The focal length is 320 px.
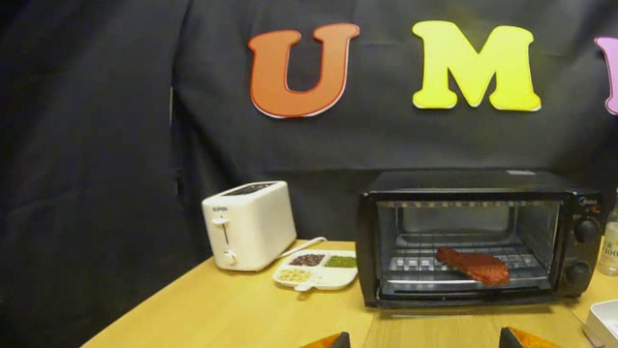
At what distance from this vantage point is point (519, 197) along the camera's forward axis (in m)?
0.313

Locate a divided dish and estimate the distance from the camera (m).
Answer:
[316,271], 0.534 m

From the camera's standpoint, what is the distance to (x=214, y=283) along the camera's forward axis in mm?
546

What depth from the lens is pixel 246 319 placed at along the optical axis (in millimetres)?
418

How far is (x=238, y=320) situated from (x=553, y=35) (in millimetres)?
1052

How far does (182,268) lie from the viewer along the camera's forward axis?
0.829m

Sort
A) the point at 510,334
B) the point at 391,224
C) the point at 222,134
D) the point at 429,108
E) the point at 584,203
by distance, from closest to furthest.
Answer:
the point at 510,334 < the point at 584,203 < the point at 391,224 < the point at 429,108 < the point at 222,134

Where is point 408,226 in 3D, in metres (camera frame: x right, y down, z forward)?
(0.190, 0.116, 0.570)

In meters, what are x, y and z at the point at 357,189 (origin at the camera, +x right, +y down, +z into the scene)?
(0.122, 0.044, 0.765)

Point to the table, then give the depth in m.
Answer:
(219, 324), 0.407 m

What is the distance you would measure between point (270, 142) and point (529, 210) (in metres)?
0.648

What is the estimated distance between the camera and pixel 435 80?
719mm

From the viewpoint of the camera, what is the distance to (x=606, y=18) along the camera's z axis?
49.7cm

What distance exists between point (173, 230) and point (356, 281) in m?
0.576

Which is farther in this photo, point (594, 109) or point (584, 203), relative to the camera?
point (594, 109)

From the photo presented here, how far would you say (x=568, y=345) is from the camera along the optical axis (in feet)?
0.694

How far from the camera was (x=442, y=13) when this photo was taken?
0.708 metres

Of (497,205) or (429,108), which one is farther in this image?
(429,108)

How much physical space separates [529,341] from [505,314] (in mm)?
316
